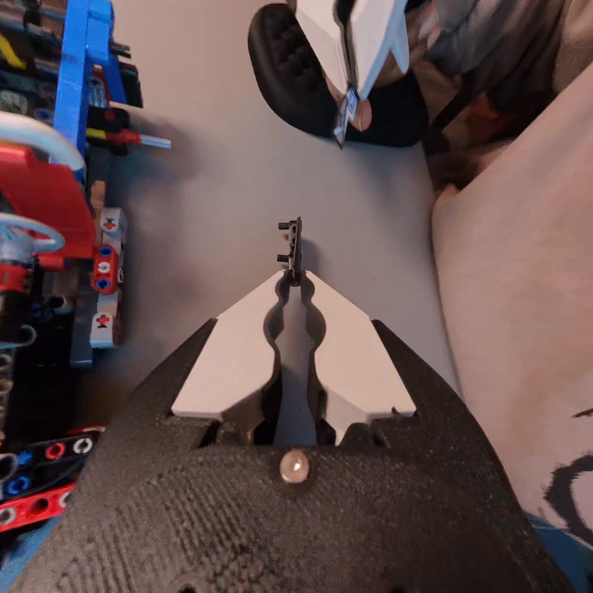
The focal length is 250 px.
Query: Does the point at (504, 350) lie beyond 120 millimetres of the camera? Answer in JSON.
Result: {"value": true}
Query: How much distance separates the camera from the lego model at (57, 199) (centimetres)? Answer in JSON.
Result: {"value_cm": 9.9}
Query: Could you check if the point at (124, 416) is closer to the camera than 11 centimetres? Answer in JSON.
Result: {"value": true}
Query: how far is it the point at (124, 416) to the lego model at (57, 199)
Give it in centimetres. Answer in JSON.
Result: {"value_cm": 9.4}
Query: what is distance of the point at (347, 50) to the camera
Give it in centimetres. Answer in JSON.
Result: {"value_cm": 11.4}
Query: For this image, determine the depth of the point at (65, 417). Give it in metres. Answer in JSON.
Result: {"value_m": 0.105}
